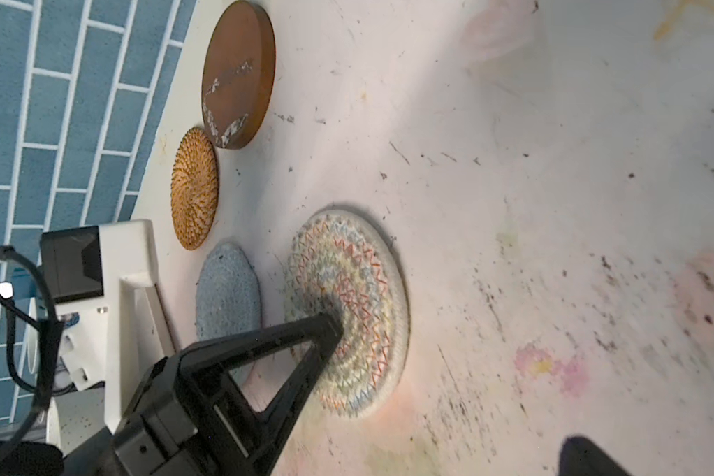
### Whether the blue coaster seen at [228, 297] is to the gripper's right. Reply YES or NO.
NO.

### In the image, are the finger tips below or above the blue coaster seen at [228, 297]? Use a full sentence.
The finger tips appear below the blue coaster seen at [228, 297] in the image.

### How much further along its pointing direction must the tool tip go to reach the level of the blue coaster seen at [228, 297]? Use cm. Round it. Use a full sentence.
Looking down the gripper's axis, the fingertips are behind the blue coaster seen at [228, 297] by 24 centimetres.

